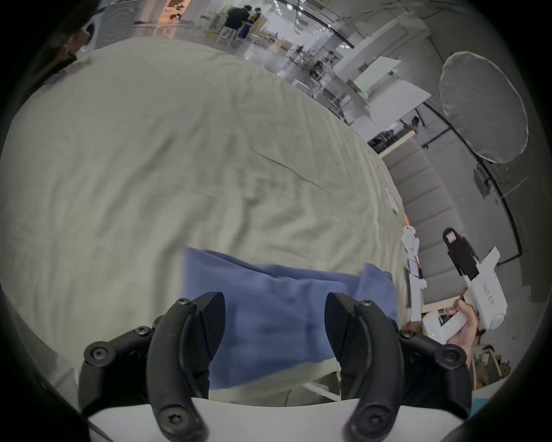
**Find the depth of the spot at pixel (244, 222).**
around 8.4 inches

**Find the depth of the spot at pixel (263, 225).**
around 9.1 inches

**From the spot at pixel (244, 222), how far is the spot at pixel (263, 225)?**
around 1.2 inches

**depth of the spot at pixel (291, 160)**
around 13.1 inches

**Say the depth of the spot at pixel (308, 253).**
around 10.2 inches

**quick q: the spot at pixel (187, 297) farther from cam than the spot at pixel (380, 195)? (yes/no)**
no

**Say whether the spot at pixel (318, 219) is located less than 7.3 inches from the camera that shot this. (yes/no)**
no

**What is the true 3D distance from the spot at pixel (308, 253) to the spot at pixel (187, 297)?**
around 7.4 inches

